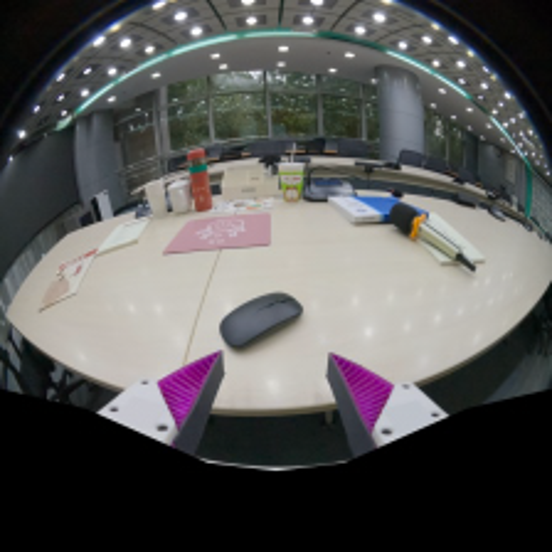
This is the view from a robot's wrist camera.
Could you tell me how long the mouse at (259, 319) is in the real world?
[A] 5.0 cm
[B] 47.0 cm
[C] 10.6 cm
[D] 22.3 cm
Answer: [C]
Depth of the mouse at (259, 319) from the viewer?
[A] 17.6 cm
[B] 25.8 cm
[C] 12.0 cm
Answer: [B]
